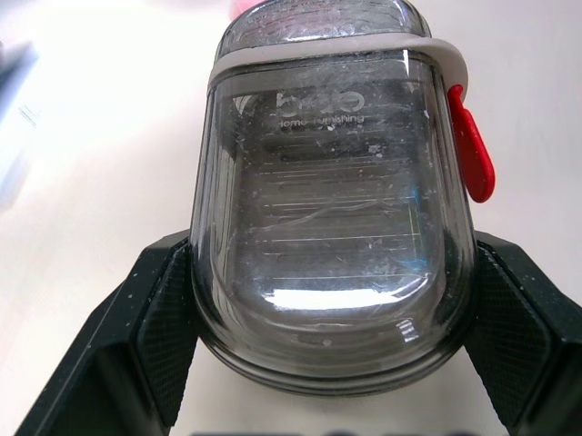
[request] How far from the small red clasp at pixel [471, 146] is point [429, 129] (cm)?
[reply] 1.7
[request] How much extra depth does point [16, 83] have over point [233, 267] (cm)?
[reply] 22.1
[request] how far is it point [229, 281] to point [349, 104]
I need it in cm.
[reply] 5.0
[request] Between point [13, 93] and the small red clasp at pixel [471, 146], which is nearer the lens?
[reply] small red clasp at pixel [471, 146]
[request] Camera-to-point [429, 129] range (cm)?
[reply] 8.3
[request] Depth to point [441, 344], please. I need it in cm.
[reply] 7.2
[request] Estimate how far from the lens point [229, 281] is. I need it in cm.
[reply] 7.5
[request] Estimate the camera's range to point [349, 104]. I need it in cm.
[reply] 8.5
